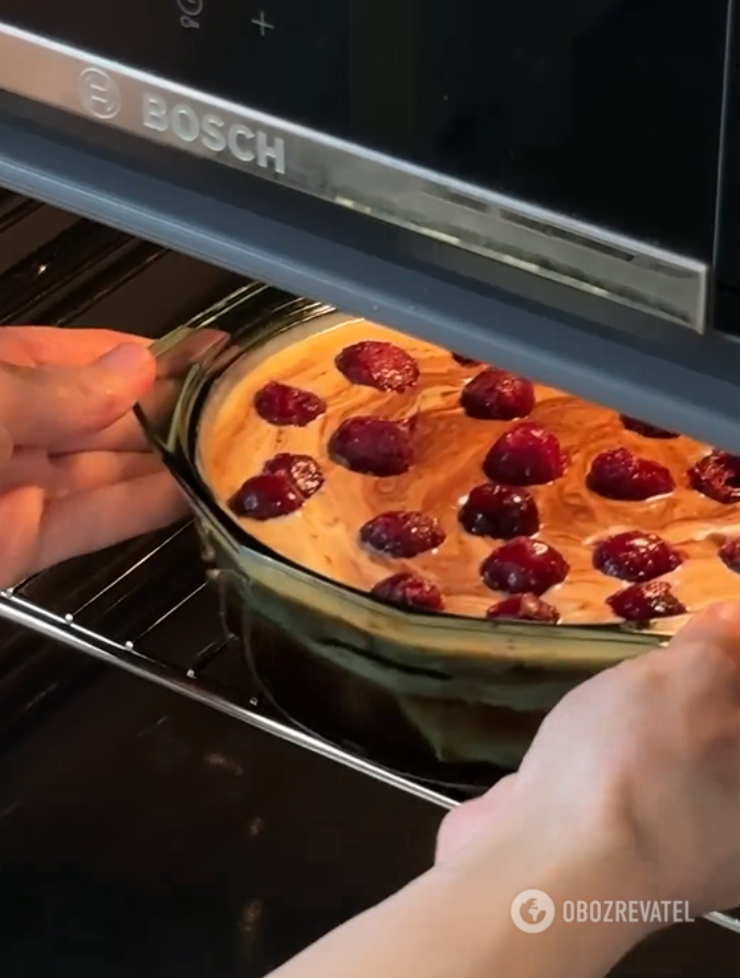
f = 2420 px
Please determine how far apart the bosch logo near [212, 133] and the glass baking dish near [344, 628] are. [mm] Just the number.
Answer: 198
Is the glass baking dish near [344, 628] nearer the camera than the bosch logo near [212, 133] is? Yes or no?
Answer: No
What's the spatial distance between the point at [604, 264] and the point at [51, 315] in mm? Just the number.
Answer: 377
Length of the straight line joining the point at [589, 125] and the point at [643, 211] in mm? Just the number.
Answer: 28
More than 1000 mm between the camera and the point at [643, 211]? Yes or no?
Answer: No
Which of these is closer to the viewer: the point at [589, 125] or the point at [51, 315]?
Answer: point at [589, 125]
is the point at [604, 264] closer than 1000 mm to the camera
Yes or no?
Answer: Yes
